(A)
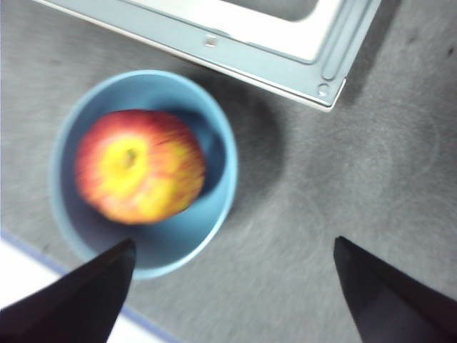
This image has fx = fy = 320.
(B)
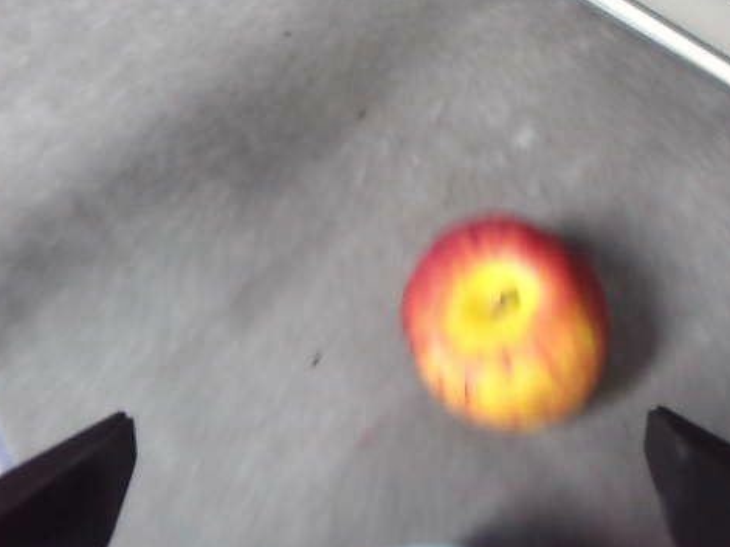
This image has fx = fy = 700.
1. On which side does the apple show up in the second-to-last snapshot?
Left
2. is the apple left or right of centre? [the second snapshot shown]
Right
